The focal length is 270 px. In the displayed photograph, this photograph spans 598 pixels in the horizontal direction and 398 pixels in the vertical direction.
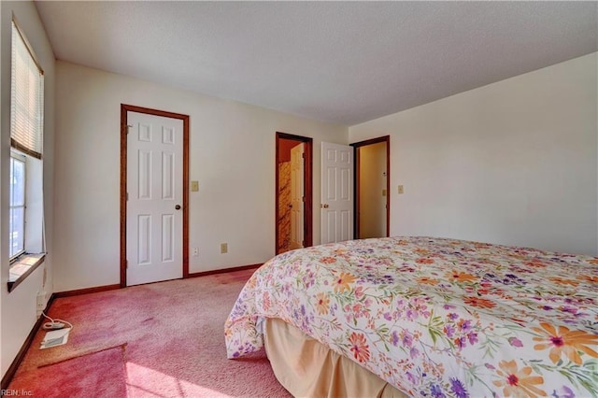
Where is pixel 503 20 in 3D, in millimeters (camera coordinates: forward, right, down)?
(1881, 1414, -1239)

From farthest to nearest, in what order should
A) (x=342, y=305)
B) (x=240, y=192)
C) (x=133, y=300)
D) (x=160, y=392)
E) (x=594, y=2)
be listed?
(x=240, y=192) → (x=133, y=300) → (x=594, y=2) → (x=160, y=392) → (x=342, y=305)

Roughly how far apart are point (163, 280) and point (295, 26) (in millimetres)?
2812

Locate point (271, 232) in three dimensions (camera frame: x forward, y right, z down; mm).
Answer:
(3824, -388, 467)

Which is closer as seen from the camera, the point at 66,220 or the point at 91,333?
the point at 91,333

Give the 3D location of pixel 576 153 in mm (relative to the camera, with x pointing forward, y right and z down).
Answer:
(2398, 2455, -400)

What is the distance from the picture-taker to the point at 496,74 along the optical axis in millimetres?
2689

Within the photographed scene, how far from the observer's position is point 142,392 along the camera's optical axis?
1303mm

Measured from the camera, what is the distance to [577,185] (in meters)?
2.39

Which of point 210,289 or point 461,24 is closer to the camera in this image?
point 461,24

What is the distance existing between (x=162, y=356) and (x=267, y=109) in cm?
310

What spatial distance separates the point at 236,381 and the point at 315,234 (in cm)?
296

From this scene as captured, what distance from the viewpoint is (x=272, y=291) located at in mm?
1368

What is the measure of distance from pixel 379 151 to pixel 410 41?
3280mm

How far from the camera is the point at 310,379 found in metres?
1.19

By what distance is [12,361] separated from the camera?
1431mm

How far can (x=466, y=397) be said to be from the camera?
26.1 inches

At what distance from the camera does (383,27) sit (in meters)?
1.97

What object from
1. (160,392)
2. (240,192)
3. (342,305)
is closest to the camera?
(342,305)

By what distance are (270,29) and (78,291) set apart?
9.48 feet

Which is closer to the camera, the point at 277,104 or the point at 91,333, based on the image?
the point at 91,333

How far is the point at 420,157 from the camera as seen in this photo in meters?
3.60

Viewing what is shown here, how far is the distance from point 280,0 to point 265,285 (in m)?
1.73
